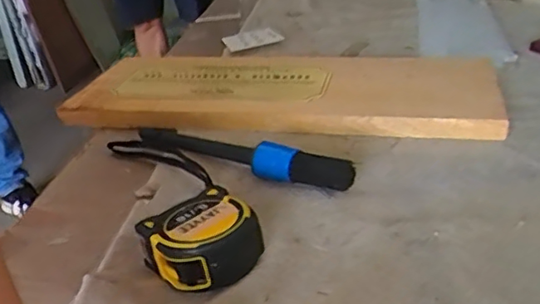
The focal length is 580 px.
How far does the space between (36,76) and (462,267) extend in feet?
8.790

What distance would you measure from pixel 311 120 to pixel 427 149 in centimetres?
10.7

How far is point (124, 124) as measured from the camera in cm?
55.4

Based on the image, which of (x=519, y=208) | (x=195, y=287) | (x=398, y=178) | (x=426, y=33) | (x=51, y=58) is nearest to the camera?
(x=195, y=287)

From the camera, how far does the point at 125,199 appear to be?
45.7cm

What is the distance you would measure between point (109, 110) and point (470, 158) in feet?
1.100

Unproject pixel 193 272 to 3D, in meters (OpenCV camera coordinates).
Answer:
(-0.045, 0.071, 0.338)

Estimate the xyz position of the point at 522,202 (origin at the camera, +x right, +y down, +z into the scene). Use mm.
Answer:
(180, 36, 409)

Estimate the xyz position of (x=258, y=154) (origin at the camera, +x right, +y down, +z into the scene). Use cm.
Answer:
(-0.9, 0.2, 45.5)

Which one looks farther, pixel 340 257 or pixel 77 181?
pixel 77 181

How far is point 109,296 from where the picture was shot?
343 mm

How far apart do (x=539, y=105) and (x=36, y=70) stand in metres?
2.556

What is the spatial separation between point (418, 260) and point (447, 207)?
0.214ft

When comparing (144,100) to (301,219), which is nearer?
(301,219)

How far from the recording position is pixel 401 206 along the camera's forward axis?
1.374 feet

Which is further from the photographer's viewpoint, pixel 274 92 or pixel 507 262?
pixel 274 92

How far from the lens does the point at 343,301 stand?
1.095 feet

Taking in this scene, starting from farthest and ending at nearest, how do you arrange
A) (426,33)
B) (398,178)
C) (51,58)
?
(51,58) > (426,33) > (398,178)

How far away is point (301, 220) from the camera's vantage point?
0.413 metres

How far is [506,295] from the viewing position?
338 millimetres

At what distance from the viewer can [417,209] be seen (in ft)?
1.361

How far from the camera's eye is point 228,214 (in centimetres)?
36.1

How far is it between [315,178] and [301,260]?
0.084 metres
